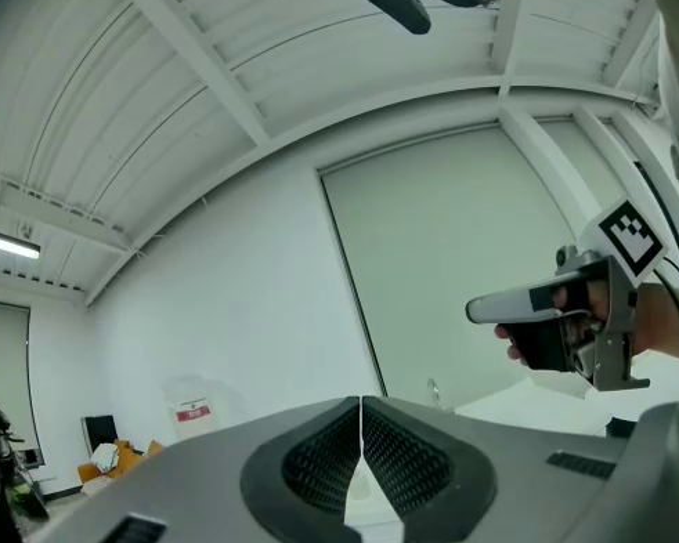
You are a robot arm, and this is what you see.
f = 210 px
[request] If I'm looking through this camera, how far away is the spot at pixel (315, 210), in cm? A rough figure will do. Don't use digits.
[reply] One hundred thirty-three centimetres
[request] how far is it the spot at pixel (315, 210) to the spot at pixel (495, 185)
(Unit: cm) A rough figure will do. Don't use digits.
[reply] One hundred twenty-six centimetres
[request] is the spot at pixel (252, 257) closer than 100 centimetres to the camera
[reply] No
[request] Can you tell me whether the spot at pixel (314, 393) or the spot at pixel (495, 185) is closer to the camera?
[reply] The spot at pixel (314, 393)
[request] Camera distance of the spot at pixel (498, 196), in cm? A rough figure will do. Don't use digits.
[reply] One hundred eighteen centimetres
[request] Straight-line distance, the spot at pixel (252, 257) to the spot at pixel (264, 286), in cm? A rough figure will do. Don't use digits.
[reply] Twenty-four centimetres
